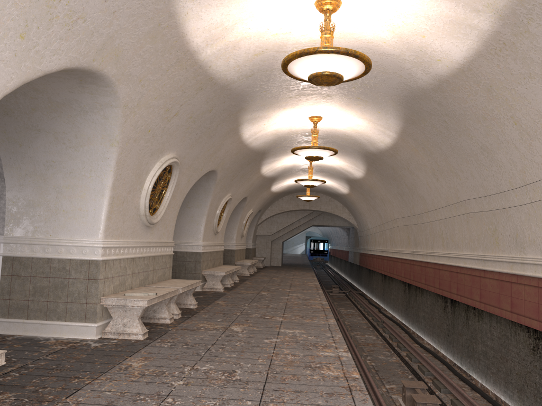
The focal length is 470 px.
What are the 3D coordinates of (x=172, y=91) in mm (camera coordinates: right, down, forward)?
(-1266, -1436, 6019)

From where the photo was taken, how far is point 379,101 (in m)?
8.25

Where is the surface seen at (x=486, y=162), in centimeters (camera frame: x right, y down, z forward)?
(320, -61, 698)

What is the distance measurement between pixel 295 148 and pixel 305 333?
14.0 feet

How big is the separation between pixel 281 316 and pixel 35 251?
13.4 feet

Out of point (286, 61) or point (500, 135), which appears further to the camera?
point (500, 135)

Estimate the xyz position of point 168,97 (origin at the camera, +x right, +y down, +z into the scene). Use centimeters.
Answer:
(-132, -137, 607)

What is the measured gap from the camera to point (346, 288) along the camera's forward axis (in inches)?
963

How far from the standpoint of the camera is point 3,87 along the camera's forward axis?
3.51m

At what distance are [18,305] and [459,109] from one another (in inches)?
254

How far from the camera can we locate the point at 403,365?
9.69 m

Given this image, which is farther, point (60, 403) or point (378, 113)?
point (378, 113)

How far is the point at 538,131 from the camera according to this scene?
5.37 m

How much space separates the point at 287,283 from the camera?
49.4ft

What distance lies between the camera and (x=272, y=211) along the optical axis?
24434 millimetres

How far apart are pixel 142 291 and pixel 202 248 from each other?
521 centimetres

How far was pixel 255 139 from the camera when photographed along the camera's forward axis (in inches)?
425

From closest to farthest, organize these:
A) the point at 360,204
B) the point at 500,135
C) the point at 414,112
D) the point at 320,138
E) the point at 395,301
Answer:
the point at 500,135
the point at 414,112
the point at 320,138
the point at 395,301
the point at 360,204

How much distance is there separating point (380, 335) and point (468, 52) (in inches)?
370

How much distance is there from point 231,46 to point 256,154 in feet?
20.6

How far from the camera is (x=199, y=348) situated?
553 centimetres

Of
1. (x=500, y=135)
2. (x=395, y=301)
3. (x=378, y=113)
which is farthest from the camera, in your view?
(x=395, y=301)

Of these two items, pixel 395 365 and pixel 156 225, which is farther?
pixel 395 365
